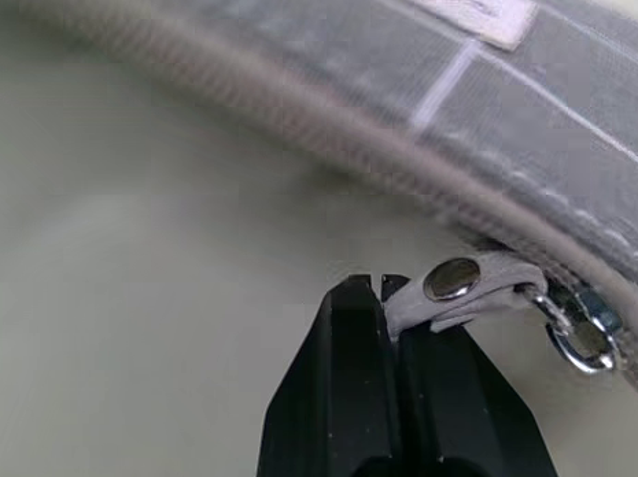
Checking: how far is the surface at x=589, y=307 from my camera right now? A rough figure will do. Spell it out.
Seven centimetres.

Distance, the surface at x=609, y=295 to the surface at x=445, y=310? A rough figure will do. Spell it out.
Two centimetres.

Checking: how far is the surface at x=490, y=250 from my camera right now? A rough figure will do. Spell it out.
Eight centimetres.

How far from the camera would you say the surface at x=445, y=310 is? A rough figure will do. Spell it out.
Seven centimetres.

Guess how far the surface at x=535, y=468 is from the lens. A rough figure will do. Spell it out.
Six centimetres.

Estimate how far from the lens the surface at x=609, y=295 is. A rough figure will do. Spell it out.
Seven centimetres.

